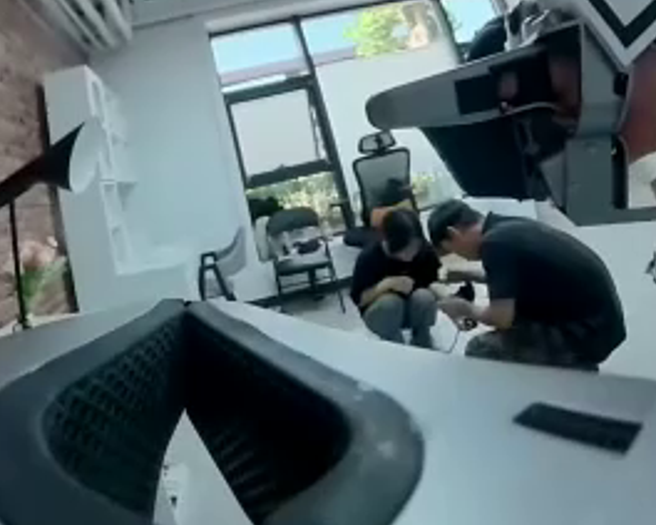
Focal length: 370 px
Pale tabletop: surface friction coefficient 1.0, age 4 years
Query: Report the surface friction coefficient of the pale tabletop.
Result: The surface friction coefficient of the pale tabletop is 1.0.
Query: Check the photo: how much farther is the surface at x=346, y=279 than the surface at x=234, y=252?
Result: Just about 0.87 meters.
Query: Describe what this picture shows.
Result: A tilted view from a gripper camera shows a bright room with a pale tabletop in front and two people in dark shirts crouched low beyond it, near some chairs and a window.
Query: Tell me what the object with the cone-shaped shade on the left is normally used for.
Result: It is normally used to give light.
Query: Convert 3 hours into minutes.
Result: 3 hours is 180 minutes.
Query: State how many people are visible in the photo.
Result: Two people
